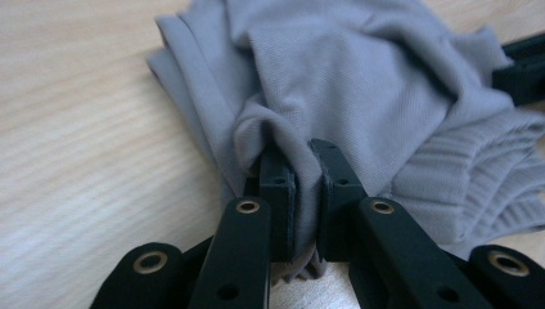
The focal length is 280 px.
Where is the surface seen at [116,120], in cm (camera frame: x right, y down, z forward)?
(-7.1, -1.5, 12.7)

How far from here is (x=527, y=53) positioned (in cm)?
14.9

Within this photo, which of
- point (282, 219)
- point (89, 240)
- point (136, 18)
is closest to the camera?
point (282, 219)

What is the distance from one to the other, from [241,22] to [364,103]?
7.5 centimetres

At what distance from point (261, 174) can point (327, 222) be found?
0.023 metres

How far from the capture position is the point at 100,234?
0.331 feet

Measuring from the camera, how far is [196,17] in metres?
0.138

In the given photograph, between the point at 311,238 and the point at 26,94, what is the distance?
139 millimetres

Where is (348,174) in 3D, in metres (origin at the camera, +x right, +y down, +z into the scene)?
(0.023, 0.006, 0.082)

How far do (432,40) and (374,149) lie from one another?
77 mm

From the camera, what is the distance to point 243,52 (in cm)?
13.5

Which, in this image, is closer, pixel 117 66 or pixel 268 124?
pixel 268 124

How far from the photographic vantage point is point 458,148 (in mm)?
112

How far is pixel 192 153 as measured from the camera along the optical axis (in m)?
0.126

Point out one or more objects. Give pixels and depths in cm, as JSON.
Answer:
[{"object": "grey cloth", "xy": [359, 83], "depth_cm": 11.9}]

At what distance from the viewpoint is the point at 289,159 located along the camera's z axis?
8.9cm

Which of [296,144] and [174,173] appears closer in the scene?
[296,144]

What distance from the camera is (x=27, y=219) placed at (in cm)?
9.9
